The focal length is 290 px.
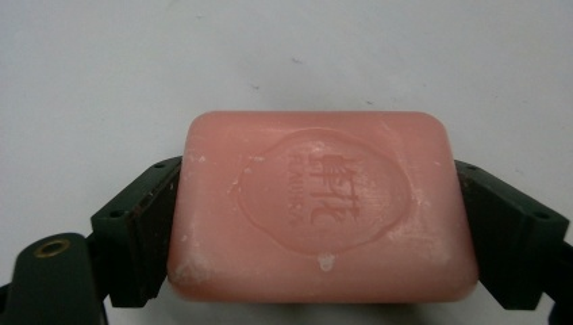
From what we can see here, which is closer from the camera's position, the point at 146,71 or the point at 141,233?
the point at 141,233

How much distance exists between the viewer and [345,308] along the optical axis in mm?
91

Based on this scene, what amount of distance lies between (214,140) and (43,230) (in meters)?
0.07

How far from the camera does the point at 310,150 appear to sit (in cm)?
7.9

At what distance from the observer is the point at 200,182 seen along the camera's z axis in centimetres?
7.8

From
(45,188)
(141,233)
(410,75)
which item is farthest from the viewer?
(410,75)

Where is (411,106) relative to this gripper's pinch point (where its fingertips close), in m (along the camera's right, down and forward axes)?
(0.043, -0.032, 0.008)

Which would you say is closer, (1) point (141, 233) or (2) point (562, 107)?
(1) point (141, 233)

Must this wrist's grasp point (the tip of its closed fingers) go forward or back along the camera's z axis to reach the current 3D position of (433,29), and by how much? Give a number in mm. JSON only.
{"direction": "forward", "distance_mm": 25}

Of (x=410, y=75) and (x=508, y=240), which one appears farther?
(x=410, y=75)

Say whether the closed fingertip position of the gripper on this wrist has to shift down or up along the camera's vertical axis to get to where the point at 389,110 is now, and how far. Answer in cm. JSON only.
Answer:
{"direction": "up", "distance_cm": 3.0}

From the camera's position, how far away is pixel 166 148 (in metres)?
0.11

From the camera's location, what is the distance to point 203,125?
85 mm

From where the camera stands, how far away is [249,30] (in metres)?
0.14

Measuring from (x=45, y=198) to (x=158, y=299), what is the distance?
57 mm

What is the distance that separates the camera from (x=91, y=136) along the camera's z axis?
115 millimetres

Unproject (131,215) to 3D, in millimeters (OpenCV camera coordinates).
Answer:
(-34, 12, 65)

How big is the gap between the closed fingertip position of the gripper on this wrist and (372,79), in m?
0.05

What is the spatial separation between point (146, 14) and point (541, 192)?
18.4 cm

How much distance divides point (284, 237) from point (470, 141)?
0.09 metres

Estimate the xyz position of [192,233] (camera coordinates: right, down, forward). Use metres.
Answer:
(-0.023, 0.017, 0.072)

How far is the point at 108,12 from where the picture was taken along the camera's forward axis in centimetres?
14.2

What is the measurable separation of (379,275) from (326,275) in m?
0.01

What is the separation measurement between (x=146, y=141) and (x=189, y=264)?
6.4 centimetres

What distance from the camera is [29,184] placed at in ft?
0.35

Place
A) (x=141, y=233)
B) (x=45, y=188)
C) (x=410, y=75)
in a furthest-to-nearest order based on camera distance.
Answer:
(x=410, y=75) > (x=45, y=188) > (x=141, y=233)

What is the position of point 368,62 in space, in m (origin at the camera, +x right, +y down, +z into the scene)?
(0.037, -0.044, 0.129)
